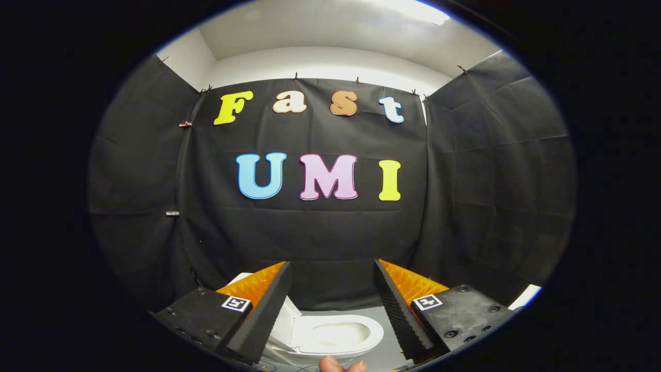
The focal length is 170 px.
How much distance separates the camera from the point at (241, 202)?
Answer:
92.8 centimetres
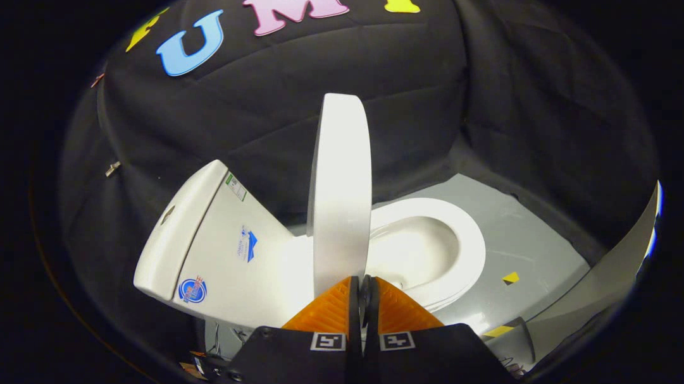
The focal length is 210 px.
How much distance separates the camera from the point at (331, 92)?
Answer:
68.0 centimetres
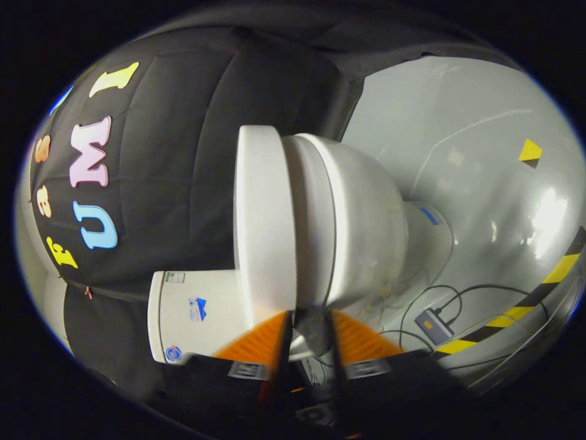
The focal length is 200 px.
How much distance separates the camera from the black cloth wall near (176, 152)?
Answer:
58.2 centimetres
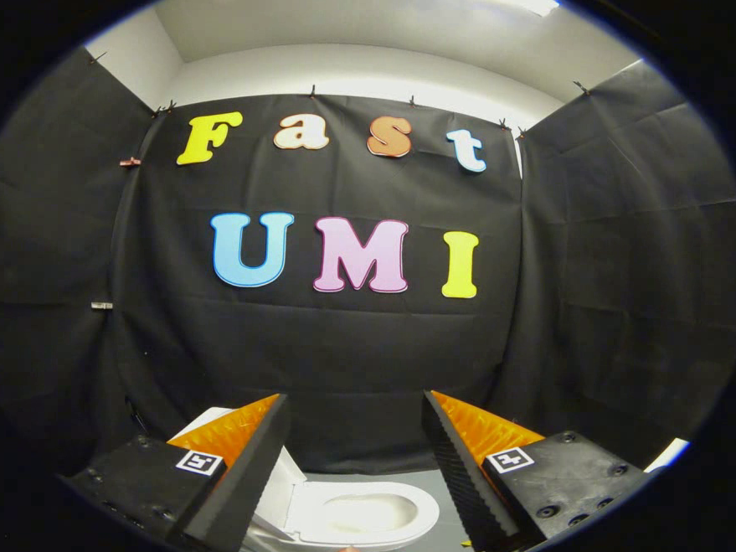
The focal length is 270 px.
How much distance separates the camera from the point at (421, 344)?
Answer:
101.8 centimetres
